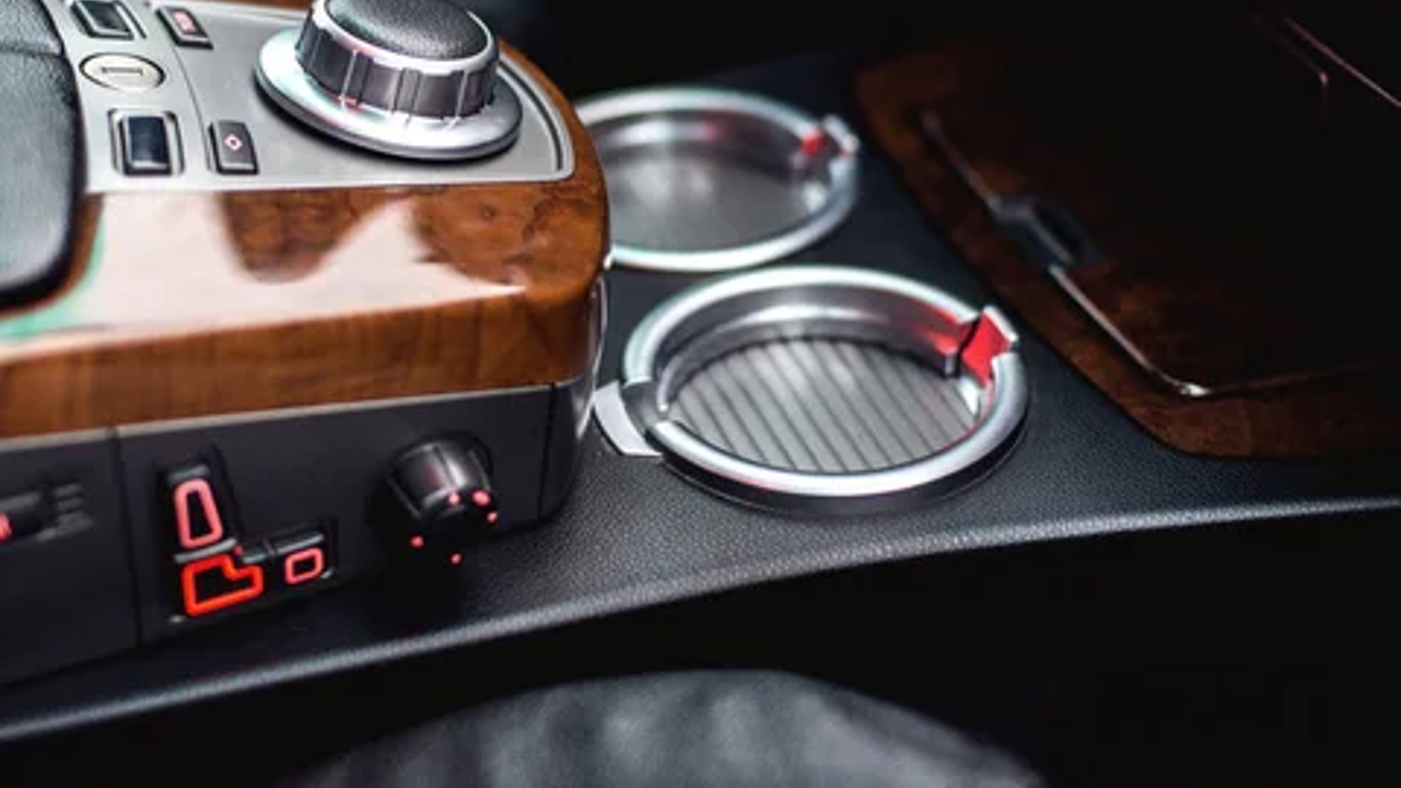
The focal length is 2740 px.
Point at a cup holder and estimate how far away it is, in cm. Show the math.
Pixel: (818, 389)
Edges: (602, 389), (1025, 392)
Size in the image = √((1025 − 602)² + (392 − 389)²) = 423 px
Physical size ≈ 10.9 cm
Depth = focal length × physical size / size in the image = 2740 × 10.9 / 423 = 70.6 cm
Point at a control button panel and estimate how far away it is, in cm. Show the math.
Pixel: (232, 91)
Edges: (74, 62), (564, 173)
Size in the image = √((564 − 74)² + (173 − 62)²) = 502 px
Physical size ≈ 11.4 cm
Depth = focal length × physical size / size in the image = 2740 × 11.4 / 502 = 62.2 cm
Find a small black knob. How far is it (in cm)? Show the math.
Pixel: (439, 500)
Edges: (421, 555), (462, 439)
Size in the image = √((462 − 421)² + (555 − 439)²) = 123 px
Physical size ≈ 2.6 cm
Depth = focal length × physical size / size in the image = 2740 × 2.6 / 123 = 57.9 cm
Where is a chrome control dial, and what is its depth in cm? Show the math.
Pixel: (395, 74)
Edges: (267, 45), (520, 109)
Size in the image = √((520 − 267)² + (109 − 45)²) = 261 px
Physical size ≈ 5.9 cm
Depth = focal length × physical size / size in the image = 2740 × 5.9 / 261 = 61.9 cm
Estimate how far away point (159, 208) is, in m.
0.58
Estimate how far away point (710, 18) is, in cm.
87.7
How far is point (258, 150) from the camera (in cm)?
60.5
